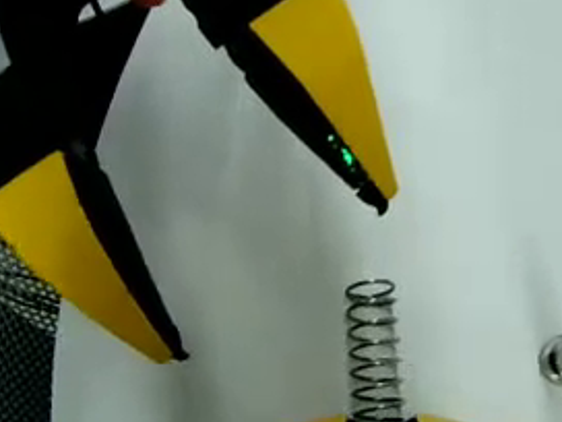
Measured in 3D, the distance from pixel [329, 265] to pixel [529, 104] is 10.8cm.
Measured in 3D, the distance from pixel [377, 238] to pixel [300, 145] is 4.9cm.
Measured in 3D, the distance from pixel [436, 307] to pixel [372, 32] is 13.3cm.
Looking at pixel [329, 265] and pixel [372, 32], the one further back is pixel [372, 32].
